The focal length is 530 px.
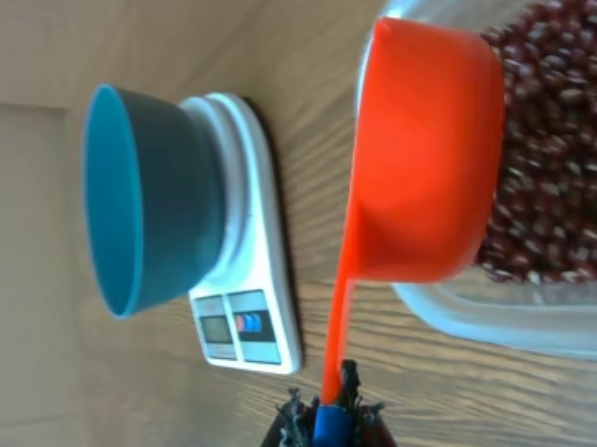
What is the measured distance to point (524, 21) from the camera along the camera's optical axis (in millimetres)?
169

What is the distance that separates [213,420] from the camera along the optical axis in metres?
0.519

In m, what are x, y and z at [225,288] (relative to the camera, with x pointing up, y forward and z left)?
(-0.052, 0.424, 0.057)

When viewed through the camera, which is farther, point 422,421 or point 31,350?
point 31,350

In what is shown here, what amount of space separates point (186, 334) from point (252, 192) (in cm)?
25.9

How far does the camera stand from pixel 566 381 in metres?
0.201

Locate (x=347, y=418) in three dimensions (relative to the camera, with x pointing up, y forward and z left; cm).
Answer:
(-3.1, 8.2, -0.8)

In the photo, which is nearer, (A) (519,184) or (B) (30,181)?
(A) (519,184)

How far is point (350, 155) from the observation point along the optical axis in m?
0.317

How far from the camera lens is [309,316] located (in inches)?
14.27

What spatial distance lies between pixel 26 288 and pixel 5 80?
0.403m

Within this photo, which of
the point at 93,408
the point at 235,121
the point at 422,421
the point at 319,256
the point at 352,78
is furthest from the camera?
the point at 93,408

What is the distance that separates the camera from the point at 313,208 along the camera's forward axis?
35.4 cm

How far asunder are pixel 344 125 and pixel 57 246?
3.147ft

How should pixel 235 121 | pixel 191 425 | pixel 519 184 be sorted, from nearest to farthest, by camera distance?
pixel 519 184
pixel 235 121
pixel 191 425

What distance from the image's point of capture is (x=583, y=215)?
6.30 inches

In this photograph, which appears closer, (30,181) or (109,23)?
(109,23)

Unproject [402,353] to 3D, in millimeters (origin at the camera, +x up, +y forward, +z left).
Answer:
(-71, 284, -57)

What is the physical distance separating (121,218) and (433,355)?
0.310 m

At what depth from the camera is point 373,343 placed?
306 millimetres

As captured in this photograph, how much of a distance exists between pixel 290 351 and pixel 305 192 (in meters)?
0.109

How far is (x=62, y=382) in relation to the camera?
1.104 meters
